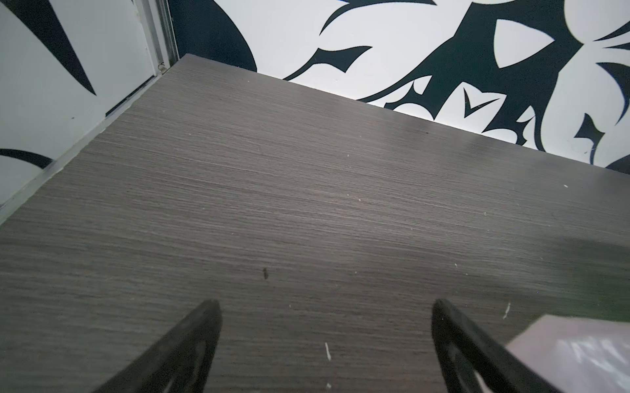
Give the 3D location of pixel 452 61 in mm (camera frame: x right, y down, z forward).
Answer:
(241, -220, 411)

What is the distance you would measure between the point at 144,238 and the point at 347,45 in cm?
39.8

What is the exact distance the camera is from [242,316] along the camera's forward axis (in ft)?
0.528

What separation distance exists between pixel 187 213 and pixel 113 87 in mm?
265

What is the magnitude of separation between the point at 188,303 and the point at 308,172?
16.9 cm

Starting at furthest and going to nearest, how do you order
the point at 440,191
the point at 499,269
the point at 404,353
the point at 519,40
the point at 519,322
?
1. the point at 519,40
2. the point at 440,191
3. the point at 499,269
4. the point at 519,322
5. the point at 404,353

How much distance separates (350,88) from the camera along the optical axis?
443mm

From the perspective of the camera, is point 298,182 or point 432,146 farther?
point 432,146

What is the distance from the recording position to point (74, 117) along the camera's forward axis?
0.886ft

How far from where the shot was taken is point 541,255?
280 mm

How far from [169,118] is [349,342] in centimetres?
30.1

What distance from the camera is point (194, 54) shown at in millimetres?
404

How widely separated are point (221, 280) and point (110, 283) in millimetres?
72

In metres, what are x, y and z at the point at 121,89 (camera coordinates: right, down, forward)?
(-0.305, -0.139, 0.331)

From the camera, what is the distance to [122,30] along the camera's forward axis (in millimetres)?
317

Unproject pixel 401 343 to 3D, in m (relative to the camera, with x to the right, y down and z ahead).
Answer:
(0.062, 0.116, 0.176)

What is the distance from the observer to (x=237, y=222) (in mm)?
207

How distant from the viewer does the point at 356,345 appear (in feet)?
0.548

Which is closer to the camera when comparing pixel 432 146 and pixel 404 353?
pixel 404 353

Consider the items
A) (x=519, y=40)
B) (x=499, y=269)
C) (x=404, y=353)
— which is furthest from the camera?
(x=519, y=40)

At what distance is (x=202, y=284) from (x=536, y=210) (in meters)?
0.459

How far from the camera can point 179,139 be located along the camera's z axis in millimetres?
254

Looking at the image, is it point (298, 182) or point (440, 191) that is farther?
point (440, 191)
